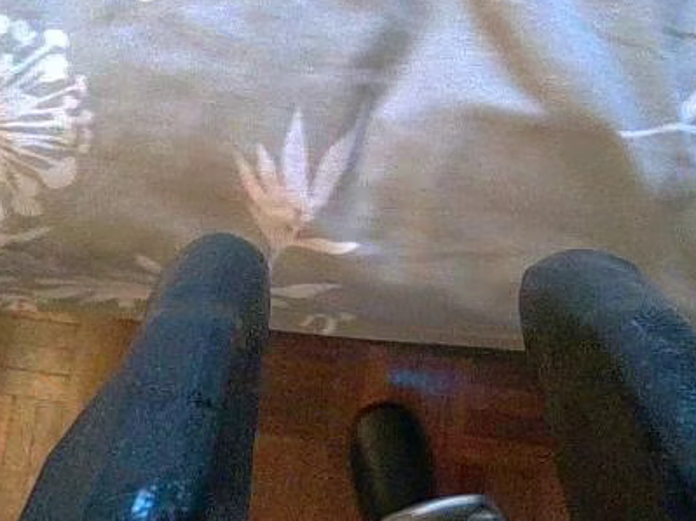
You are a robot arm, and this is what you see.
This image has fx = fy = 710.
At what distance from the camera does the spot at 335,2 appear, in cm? 25.0 cm
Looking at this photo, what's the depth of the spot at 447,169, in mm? 253 mm
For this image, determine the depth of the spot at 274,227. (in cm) 26.1 cm
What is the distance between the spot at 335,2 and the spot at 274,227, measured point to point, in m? 0.085 m
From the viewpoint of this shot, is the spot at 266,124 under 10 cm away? no
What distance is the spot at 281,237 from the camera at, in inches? 10.3 in
